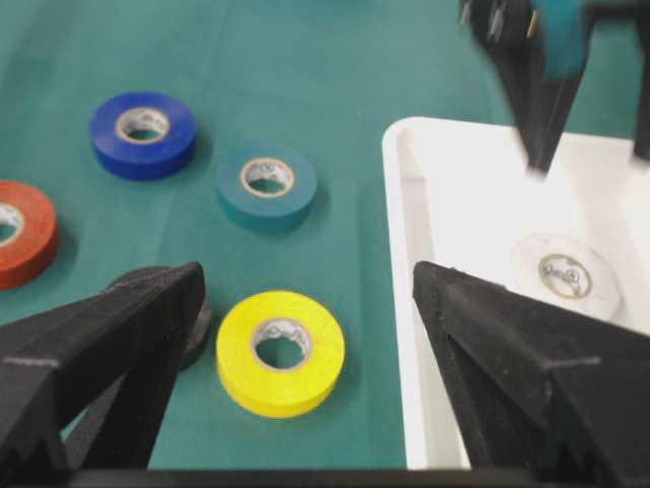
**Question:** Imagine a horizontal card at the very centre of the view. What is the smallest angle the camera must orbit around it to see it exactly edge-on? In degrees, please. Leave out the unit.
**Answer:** 51

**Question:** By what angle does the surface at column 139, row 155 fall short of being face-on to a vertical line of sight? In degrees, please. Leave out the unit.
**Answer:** 2

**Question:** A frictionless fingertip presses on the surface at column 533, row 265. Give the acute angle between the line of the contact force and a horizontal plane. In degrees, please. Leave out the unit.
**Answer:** 88

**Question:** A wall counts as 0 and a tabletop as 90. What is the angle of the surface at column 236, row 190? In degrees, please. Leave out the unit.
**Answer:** 89

